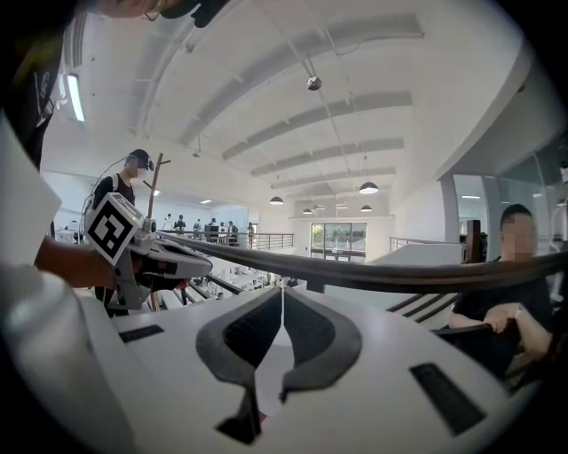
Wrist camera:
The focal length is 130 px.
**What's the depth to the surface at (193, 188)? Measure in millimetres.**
3910 millimetres.

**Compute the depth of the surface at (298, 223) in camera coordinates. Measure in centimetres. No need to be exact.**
627 centimetres.

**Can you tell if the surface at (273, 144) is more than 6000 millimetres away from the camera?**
No.

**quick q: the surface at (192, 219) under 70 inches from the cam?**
No.

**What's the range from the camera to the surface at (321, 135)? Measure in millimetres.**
3272 millimetres.

